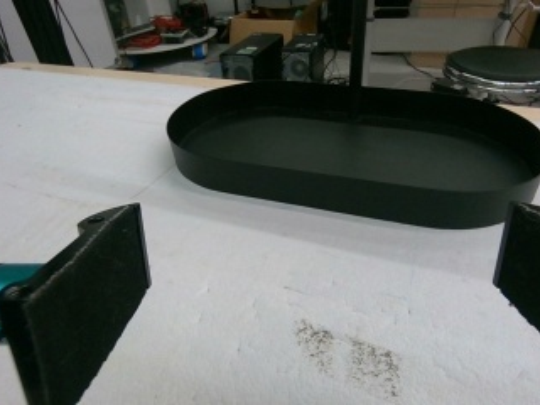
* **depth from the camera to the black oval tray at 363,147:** 31.6 centimetres.
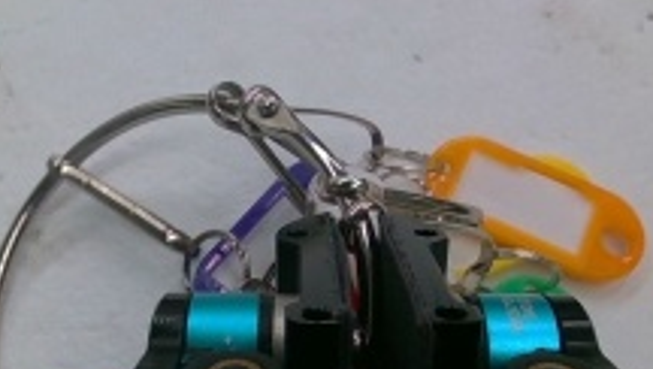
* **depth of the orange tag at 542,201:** 15.1 centimetres.
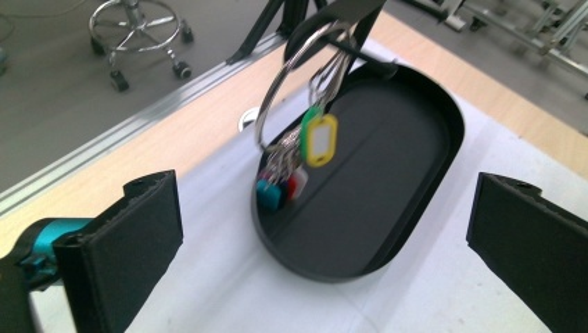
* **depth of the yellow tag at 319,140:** 21.9 centimetres.
